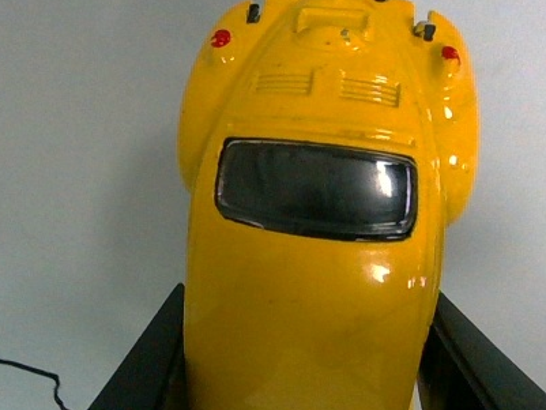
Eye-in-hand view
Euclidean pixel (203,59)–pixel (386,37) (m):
0.026
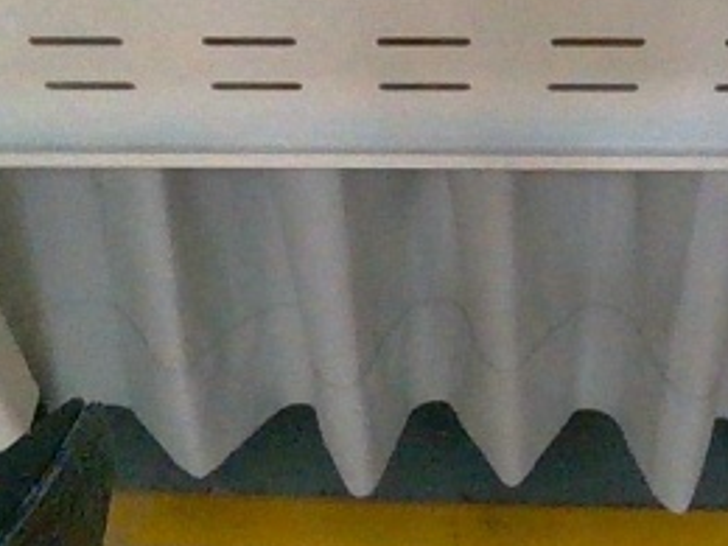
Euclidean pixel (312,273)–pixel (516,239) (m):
0.126
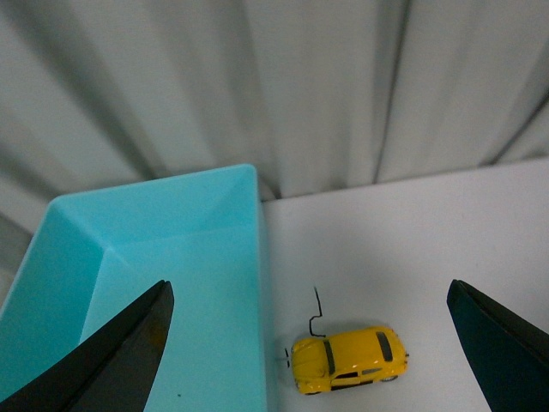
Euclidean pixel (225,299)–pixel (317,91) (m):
0.248
